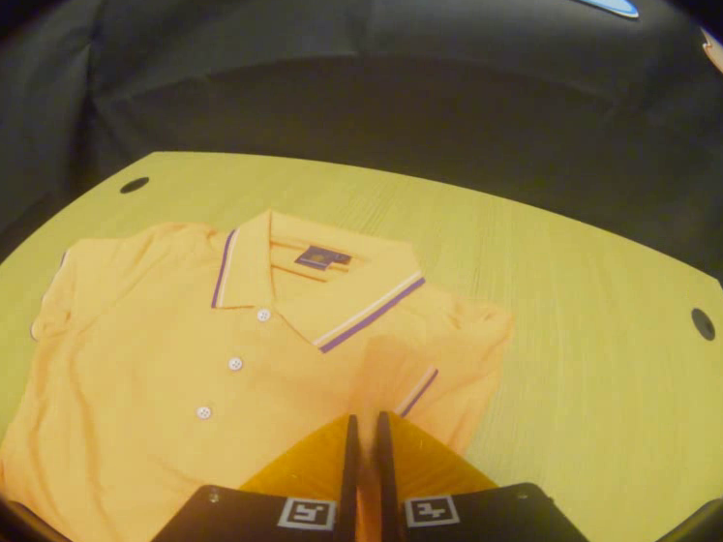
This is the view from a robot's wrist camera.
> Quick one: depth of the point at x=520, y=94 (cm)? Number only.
26.3
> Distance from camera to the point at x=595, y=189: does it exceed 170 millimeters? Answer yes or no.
yes
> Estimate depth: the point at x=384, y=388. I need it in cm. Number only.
16.7
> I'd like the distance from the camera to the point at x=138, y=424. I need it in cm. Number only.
13.0
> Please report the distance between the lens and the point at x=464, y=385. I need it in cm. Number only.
16.8
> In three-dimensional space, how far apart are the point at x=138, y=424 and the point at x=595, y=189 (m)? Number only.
0.520
